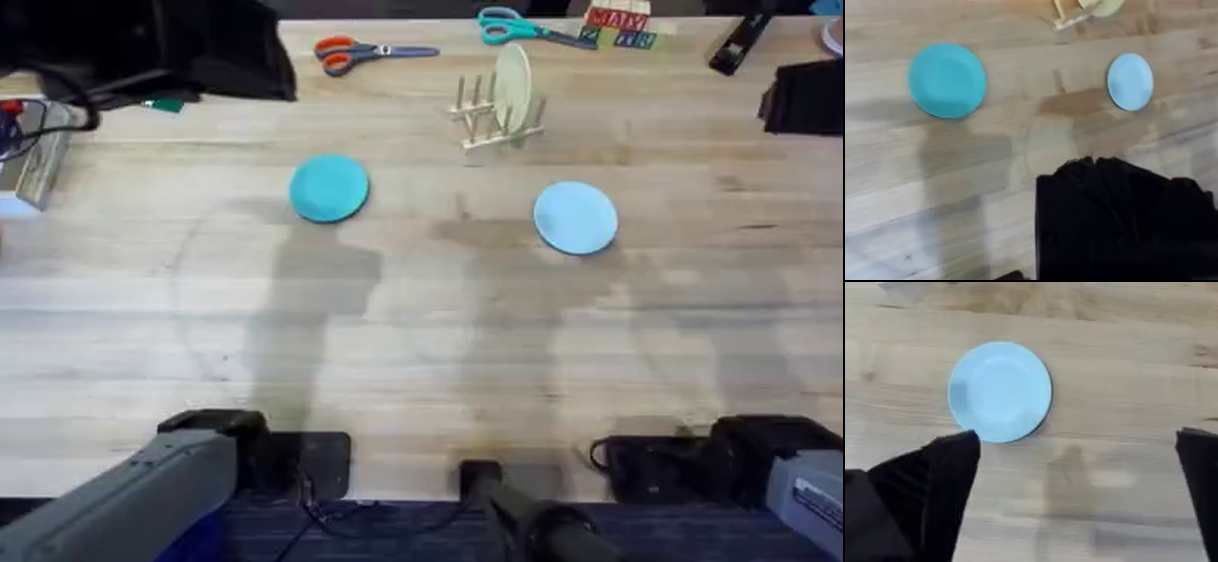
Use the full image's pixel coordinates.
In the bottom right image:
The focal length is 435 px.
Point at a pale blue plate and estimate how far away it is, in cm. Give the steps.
Location: (999, 390)
Opposite edges: (946, 392), (1052, 392)
Span in the image = 1052 - 946 = 106 px
Actual span ~ 11.7 cm
Depth = focal length * actual span / span in the image = 435 * 11.7 / 106 = 48.0 cm
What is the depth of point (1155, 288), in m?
0.506
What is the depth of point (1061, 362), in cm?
49.3
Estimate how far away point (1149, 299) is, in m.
0.504
